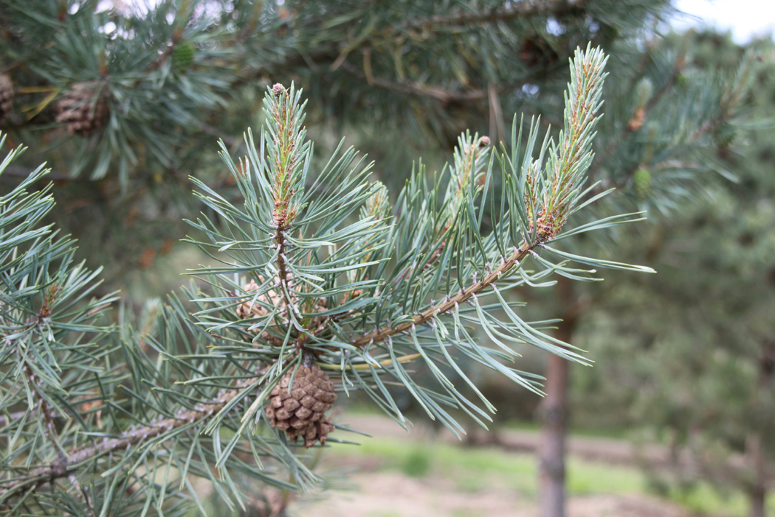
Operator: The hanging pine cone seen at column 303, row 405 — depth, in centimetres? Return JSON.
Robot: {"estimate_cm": 34.3}
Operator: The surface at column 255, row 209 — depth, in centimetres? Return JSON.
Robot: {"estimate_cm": 31.1}
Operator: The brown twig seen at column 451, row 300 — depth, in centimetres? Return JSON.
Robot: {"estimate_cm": 34.7}
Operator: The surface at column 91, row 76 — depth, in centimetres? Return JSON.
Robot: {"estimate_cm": 50.7}
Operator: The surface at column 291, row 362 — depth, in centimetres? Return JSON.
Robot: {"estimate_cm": 35.8}
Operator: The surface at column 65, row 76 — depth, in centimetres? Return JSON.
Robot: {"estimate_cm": 51.4}
